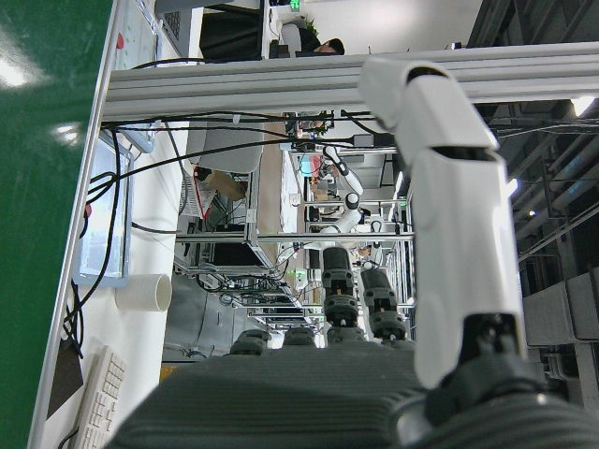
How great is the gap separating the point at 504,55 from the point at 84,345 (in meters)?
0.824

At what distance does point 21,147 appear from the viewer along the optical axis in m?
0.293

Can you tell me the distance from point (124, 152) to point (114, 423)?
0.562 metres

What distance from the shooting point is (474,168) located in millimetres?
103

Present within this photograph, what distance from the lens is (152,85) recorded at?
0.545 metres

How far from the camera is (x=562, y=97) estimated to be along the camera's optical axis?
495 mm

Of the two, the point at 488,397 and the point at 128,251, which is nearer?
the point at 488,397

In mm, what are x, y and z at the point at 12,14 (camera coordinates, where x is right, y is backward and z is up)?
(-190, -283, 140)

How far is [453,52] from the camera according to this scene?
505 mm

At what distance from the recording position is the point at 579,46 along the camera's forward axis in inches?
19.17

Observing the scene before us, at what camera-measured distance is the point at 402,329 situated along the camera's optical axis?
0.224m

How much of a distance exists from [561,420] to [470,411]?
0.63 inches

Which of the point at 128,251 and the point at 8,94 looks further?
the point at 128,251

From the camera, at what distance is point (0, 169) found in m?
0.274

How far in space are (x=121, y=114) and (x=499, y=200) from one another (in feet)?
1.808

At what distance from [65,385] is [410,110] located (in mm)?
720

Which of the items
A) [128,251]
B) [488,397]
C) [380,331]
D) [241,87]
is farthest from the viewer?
[128,251]

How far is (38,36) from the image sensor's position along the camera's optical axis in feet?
1.015

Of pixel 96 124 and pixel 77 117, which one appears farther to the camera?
pixel 96 124

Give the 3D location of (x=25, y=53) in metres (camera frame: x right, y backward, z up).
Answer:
(-0.189, -0.296, 0.119)

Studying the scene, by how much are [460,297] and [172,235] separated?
3.928ft

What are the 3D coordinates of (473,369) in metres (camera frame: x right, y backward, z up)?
(0.036, -0.091, -0.030)

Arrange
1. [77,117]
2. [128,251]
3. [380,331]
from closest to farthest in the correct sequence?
[380,331]
[77,117]
[128,251]
